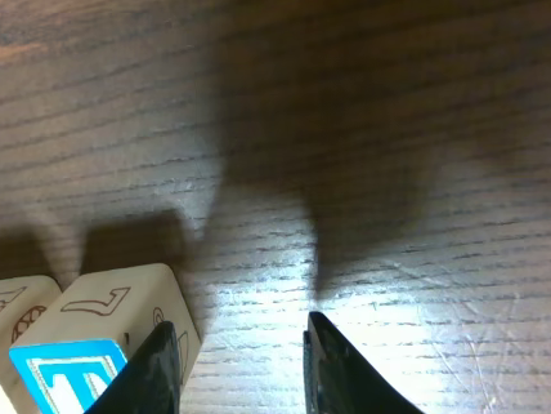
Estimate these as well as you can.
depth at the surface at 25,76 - 9.3 centimetres
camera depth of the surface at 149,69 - 8.9 centimetres
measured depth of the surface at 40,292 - 11.0 centimetres
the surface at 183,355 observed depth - 10.7 centimetres
